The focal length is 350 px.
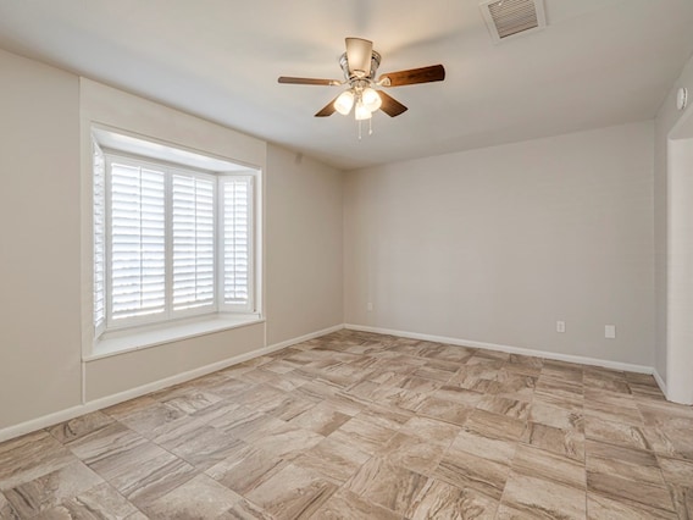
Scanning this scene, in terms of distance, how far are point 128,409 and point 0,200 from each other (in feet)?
5.97

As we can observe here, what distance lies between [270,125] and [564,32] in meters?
2.66

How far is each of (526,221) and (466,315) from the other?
4.69 feet

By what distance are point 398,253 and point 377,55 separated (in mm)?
3359

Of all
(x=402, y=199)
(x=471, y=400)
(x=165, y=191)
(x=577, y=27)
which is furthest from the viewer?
(x=402, y=199)

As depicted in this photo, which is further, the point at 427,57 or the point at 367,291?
the point at 367,291

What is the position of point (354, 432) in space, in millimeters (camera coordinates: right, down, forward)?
(53, 1253, 2542)

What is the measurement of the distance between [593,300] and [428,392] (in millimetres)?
2323

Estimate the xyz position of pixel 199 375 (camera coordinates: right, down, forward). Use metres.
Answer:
(-1.54, 1.21, 3.60)

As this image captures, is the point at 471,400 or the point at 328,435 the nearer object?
the point at 328,435

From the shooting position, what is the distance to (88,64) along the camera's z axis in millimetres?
2503

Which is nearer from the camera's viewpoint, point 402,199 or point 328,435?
point 328,435

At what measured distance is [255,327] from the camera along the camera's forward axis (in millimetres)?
4260

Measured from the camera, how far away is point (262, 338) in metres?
4.35

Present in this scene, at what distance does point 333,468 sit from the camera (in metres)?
2.12

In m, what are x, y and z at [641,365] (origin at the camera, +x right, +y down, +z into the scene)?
(3.13, 1.13, 3.87)

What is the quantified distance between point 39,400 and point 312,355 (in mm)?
2636

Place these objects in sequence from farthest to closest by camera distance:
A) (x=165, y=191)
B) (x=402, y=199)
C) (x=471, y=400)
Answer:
(x=402, y=199)
(x=165, y=191)
(x=471, y=400)

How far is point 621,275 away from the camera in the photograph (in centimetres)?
395

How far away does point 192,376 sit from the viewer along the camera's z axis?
11.6ft

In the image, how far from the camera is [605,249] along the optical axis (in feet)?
13.2

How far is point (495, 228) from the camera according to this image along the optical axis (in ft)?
15.2

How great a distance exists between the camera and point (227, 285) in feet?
14.6
